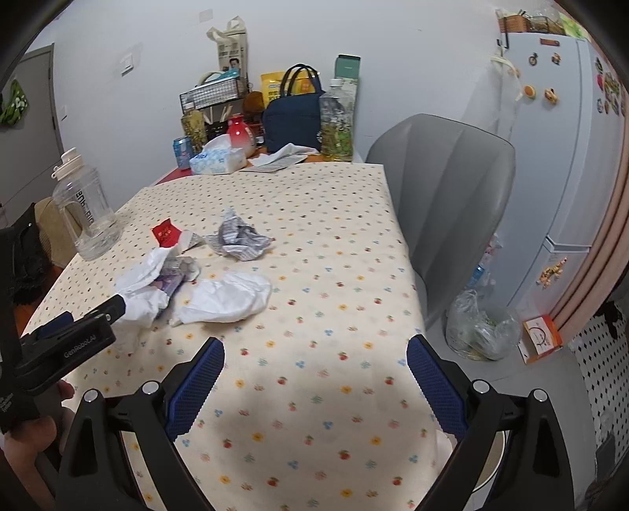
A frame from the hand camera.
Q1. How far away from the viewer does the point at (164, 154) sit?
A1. It's about 93.3 cm away.

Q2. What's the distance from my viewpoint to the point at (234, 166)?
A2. It's 56.1 cm away.

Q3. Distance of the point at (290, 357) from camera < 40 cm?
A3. Yes

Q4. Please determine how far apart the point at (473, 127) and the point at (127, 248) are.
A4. Around 85.5 cm.

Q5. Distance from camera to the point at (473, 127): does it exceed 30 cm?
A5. Yes

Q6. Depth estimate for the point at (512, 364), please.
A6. Around 80.3 cm.

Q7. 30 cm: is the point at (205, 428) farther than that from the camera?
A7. No

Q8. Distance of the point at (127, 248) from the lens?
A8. Roughly 34.6 cm.

